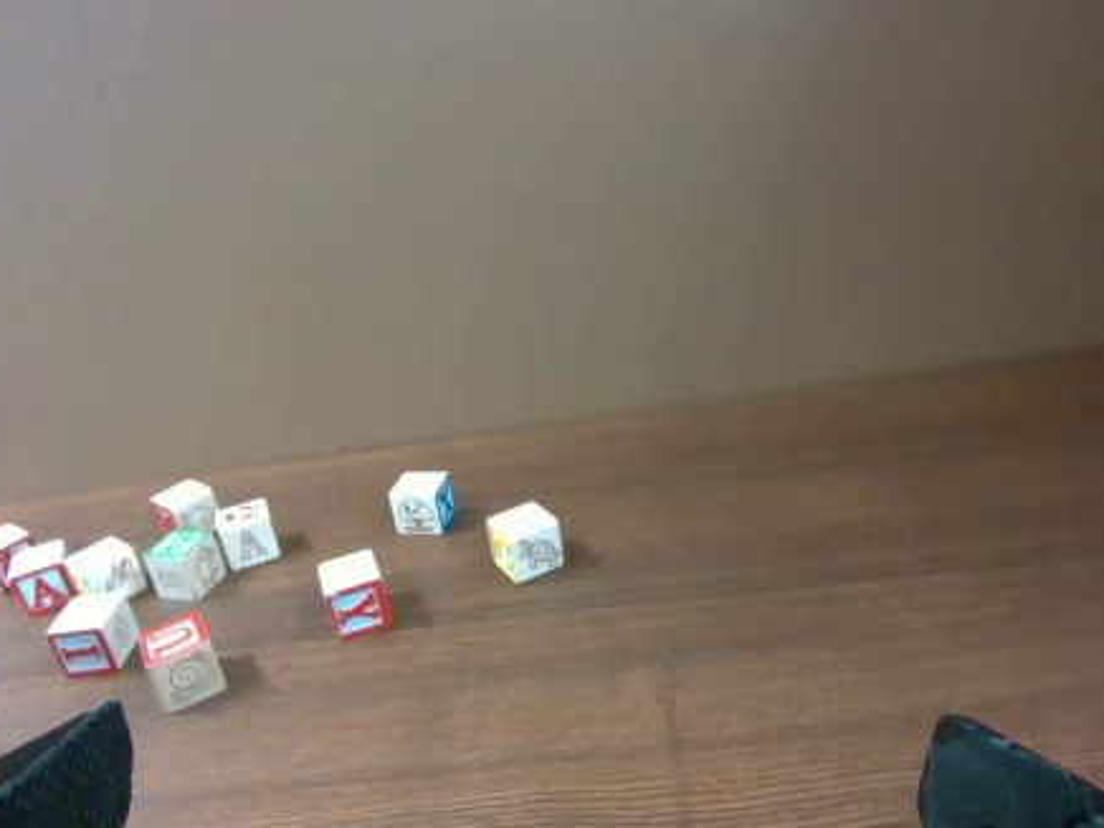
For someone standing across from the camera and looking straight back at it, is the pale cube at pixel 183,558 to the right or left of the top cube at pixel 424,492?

right

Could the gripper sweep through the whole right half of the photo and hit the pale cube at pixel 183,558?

no

